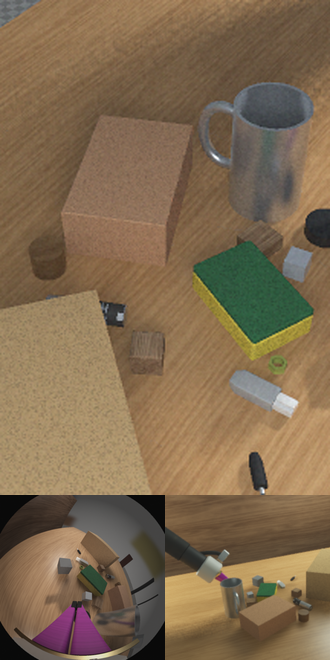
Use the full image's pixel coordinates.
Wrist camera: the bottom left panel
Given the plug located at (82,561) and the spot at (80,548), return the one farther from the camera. The spot at (80,548).
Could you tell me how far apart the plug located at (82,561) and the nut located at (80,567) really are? 1.1 inches.
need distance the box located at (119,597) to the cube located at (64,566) 7.7 inches.
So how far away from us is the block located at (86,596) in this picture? 5.1 inches.
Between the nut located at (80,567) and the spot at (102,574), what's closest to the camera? The nut located at (80,567).
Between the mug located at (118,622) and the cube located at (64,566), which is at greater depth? The cube.
